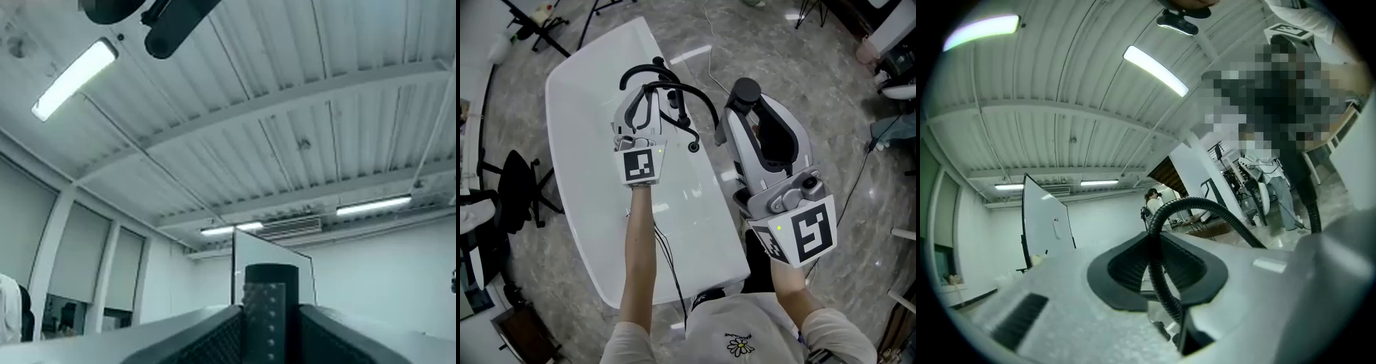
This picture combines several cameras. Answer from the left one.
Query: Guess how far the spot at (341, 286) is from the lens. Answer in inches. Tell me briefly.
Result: The spot at (341, 286) is at a depth of 127.8in.
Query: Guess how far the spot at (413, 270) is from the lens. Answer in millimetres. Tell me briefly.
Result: From the viewpoint of this photo, the spot at (413, 270) is 2712mm away.
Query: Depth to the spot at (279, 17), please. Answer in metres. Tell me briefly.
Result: In camera coordinates, the spot at (279, 17) has a depth of 1.344m.
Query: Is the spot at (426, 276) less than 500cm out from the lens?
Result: Yes.
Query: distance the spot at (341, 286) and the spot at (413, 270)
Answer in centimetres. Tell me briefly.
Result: The spot at (341, 286) and the spot at (413, 270) are 135.1cm apart.
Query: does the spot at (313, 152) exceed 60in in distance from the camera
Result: Yes.
